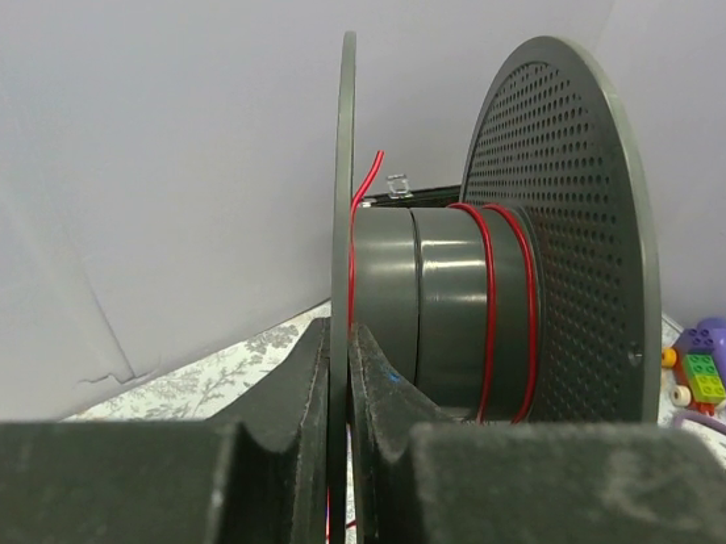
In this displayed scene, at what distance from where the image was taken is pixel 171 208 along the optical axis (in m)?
0.583

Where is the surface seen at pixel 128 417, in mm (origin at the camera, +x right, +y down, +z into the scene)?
(-319, 197, 686)

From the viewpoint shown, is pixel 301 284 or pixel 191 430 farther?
pixel 301 284

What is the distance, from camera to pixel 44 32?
0.409 metres

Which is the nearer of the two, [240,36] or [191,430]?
[191,430]

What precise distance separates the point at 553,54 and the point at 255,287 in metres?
0.628

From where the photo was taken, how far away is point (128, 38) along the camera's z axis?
0.447m

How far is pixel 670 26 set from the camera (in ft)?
2.314

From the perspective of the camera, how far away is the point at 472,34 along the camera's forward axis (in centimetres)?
66.8

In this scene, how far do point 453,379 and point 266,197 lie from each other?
0.518 meters

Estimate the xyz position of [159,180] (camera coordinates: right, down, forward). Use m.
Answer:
(-0.221, -0.099, 0.553)

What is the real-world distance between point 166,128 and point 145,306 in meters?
0.247

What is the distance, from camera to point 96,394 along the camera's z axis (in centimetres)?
69.8

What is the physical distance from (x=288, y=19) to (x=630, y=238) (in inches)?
19.42

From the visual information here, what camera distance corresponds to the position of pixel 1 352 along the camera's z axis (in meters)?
0.575

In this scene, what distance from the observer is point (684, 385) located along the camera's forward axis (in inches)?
29.12

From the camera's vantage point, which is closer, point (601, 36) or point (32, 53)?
point (32, 53)
